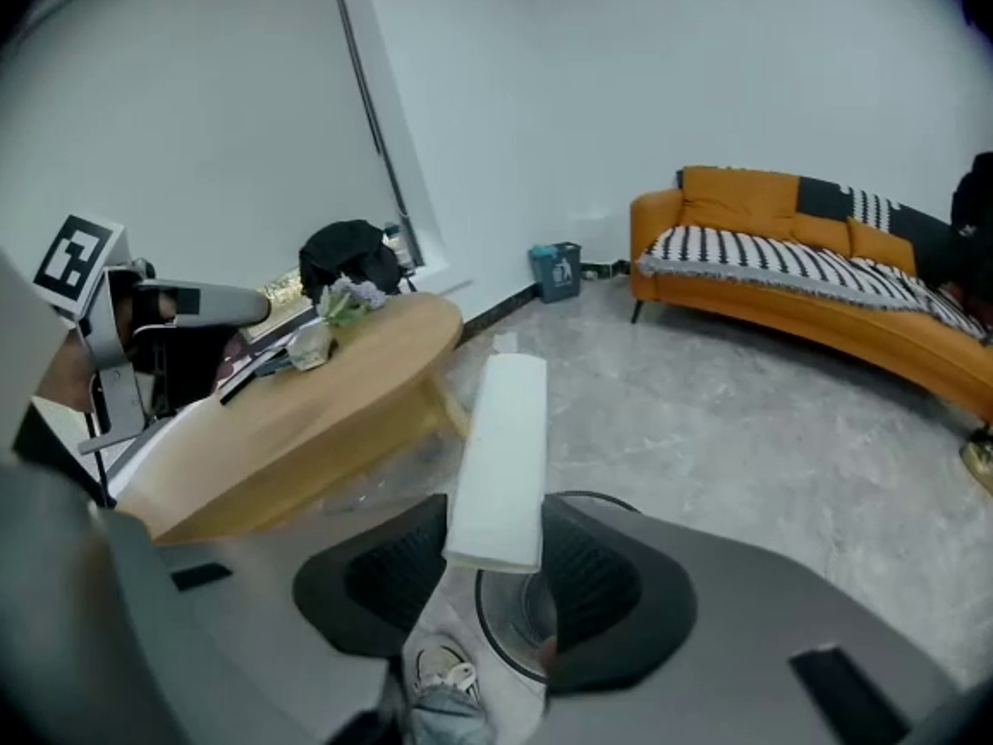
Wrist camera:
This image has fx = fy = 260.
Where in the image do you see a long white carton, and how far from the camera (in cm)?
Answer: x=504, y=448, 10.2 cm
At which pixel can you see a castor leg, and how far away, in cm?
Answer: Not found
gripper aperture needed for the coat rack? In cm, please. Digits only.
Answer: Not in view
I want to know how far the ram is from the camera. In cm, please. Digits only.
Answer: Ram not found
